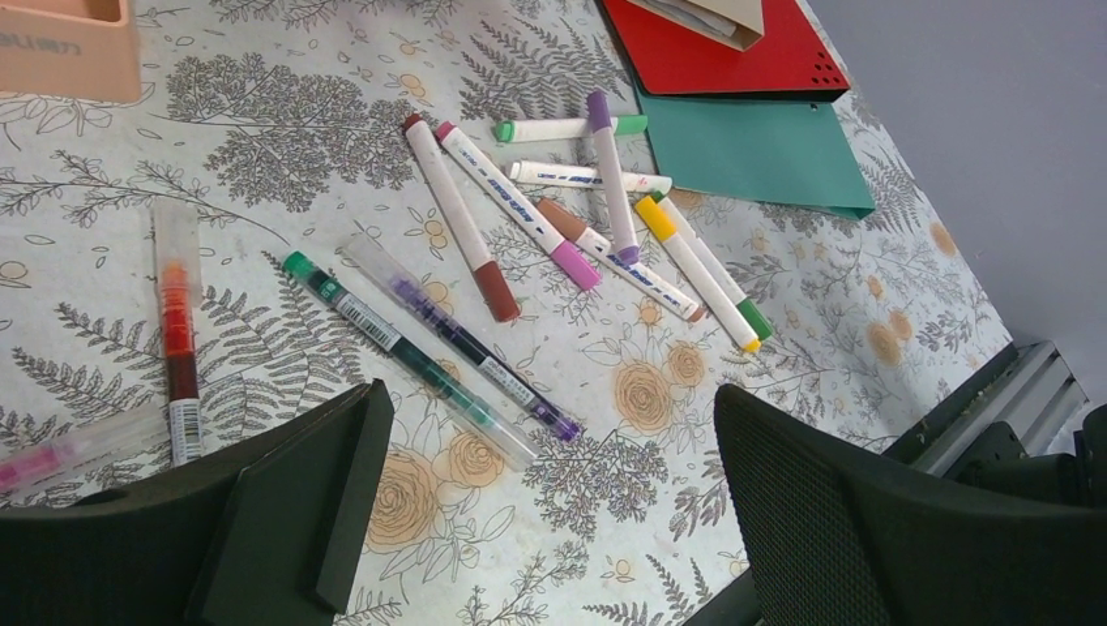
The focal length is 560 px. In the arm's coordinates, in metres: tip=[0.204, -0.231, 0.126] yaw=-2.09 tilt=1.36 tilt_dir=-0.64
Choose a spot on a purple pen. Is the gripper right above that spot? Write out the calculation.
Purple pen: at (471, 344)
Going straight down, the gripper lands at: (419, 467)
Error right in the picture ≈ 0.016 m
Error up in the picture ≈ 0.058 m
Picture right, in the arm's axes = (cos(yaw), sin(yaw)) = (cos(-2.09), sin(-2.09)) = (-0.496, -0.868)
Picture up, in the arm's axes = (-sin(yaw), cos(yaw)) = (0.868, -0.496)
Move = error right · picture right + error up · picture up = 0.016 · (-0.496, -0.868) + 0.058 · (0.868, -0.496) = (0.042, -0.043) m
New position = tip + move = (0.204, -0.231) + (0.042, -0.043) = (0.246, -0.274) m
Length of the move = √(0.042² + (-0.043)²) = 0.060 m
Lined up (within 0.02 m)? 0.060 ≥ 0.02, so no
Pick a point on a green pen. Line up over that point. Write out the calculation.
Green pen: at (393, 344)
Going straight down, the gripper lands at: (419, 467)
Error right in the picture ≈ -0.020 m
Error up in the picture ≈ 0.049 m
Picture right, in the arm's axes = (cos(yaw), sin(yaw)) = (cos(-2.09), sin(-2.09)) = (-0.496, -0.868)
Picture up, in the arm's axes = (-sin(yaw), cos(yaw)) = (0.868, -0.496)
Move = error right · picture right + error up · picture up = -0.020 · (-0.496, -0.868) + 0.049 · (0.868, -0.496) = (0.052, -0.007) m
New position = tip + move = (0.204, -0.231) + (0.052, -0.007) = (0.256, -0.238) m
Length of the move = √(0.052² + (-0.007)²) = 0.052 m
Lined up before moving (within 0.02 m)? 0.052 ≥ 0.02, so no
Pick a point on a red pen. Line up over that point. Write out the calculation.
Red pen: at (176, 327)
Going straight down, the gripper lands at: (419, 467)
Error right in the picture ≈ -0.101 m
Error up in the picture ≈ 0.039 m
Picture right, in the arm's axes = (cos(yaw), sin(yaw)) = (cos(-2.09), sin(-2.09)) = (-0.496, -0.868)
Picture up, in the arm's axes = (-sin(yaw), cos(yaw)) = (0.868, -0.496)
Move = error right · picture right + error up · picture up = -0.101 · (-0.496, -0.868) + 0.039 · (0.868, -0.496) = (0.084, 0.068) m
New position = tip + move = (0.204, -0.231) + (0.084, 0.068) = (0.288, -0.163) m
Length of the move = √(0.084² + 0.068²) = 0.108 m
Lined up before moving (within 0.02 m)? 0.108 ≥ 0.02, so no
